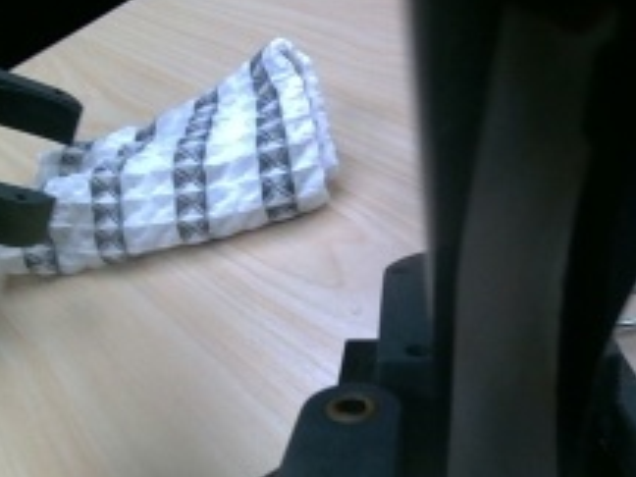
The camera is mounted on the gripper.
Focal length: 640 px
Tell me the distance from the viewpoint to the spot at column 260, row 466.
Roughly 0.191 m.

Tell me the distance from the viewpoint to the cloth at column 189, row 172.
Roughly 0.265 m.

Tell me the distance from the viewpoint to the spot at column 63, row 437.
Roughly 0.227 m.

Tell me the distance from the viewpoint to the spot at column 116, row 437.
Roughly 0.219 m.

